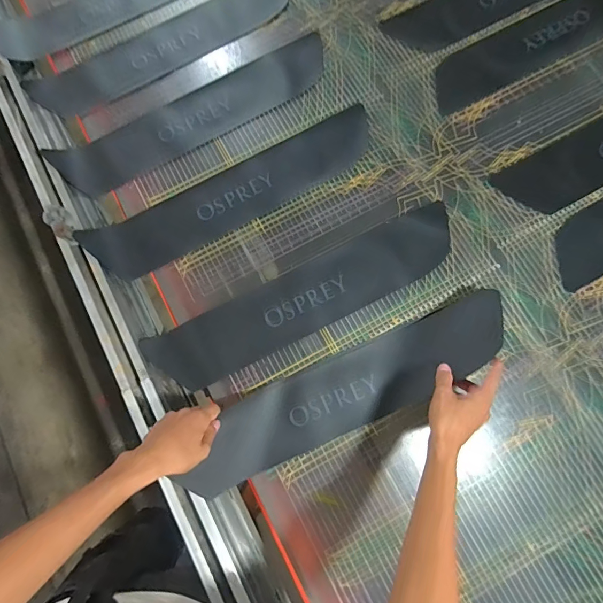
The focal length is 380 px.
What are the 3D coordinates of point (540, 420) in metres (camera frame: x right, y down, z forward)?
(0.384, 0.192, 0.606)

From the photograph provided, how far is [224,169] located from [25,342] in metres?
1.141

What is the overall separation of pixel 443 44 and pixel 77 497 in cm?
96.9

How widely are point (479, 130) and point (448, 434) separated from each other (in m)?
0.572

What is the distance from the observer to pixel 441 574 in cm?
39.3

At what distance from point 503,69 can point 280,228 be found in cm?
55.2

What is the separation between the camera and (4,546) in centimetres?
34.2

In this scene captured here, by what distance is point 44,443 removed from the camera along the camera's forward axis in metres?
1.257

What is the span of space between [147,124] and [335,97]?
1.217 feet

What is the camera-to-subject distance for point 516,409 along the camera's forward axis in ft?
2.002

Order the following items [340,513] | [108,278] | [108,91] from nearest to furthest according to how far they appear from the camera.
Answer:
[340,513] → [108,278] → [108,91]

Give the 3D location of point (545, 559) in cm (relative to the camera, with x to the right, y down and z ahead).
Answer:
(37.1, 39.3, 57.4)

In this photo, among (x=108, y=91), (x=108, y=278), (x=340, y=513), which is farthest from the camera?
(x=108, y=91)

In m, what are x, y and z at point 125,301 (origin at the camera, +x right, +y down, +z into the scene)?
(-0.304, 0.000, 0.653)

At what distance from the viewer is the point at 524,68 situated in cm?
75.2

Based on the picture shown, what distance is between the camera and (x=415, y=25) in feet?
2.564

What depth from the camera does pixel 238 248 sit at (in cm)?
67.8

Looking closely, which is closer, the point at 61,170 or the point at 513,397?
the point at 513,397

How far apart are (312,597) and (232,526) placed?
0.159 m

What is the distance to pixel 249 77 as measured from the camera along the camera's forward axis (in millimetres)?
770

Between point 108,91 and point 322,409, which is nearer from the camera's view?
point 322,409

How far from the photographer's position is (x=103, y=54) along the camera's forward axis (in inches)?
31.05

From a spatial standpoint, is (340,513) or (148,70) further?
(148,70)
